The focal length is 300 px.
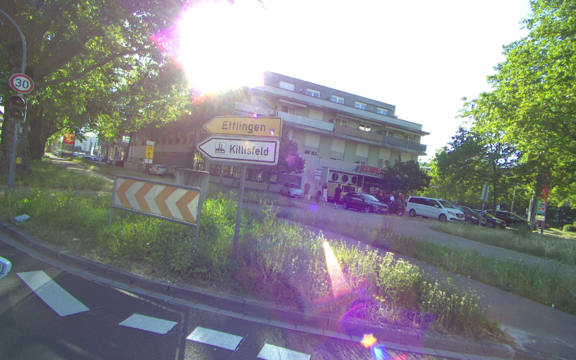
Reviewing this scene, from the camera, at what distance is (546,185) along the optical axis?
896 inches

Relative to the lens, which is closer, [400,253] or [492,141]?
[400,253]

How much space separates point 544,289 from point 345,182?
33.7 metres

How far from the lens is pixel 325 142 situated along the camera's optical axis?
38.8 meters

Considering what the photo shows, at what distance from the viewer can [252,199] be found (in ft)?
54.7

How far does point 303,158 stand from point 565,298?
3320cm

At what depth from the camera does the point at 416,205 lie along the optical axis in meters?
26.7

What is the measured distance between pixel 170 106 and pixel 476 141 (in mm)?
31950

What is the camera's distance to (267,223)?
662cm

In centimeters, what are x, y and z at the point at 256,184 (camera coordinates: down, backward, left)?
(-48, -3586, 399)

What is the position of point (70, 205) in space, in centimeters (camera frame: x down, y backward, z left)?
(38, -666, 492)

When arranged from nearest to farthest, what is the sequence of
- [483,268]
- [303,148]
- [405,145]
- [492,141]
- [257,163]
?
[257,163] < [483,268] < [492,141] < [303,148] < [405,145]

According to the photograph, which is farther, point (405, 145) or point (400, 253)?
point (405, 145)

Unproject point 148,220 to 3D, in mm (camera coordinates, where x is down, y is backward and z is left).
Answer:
(666, -6216, 2968)

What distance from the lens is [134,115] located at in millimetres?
39445

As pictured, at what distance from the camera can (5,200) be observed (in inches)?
302

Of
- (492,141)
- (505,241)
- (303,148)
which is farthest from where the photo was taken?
(303,148)

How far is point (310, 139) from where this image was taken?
38158 millimetres

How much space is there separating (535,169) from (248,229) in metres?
24.0

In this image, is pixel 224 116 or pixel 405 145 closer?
pixel 224 116

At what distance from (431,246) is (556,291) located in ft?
9.94

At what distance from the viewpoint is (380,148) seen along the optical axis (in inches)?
1630

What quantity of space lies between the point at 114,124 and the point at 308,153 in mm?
36083
